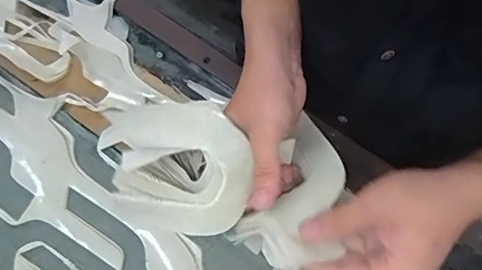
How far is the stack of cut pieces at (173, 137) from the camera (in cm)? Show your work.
Opposite edges: (100, 155), (252, 155)
Actual size ≈ 12.3 cm
Apparent size = 252 − 100 = 152 px
Focal length ≈ 470 px
Distance from the camera = focal length × actual size ÷ apparent size = 470 × 12.3 ÷ 152 = 38.0 cm
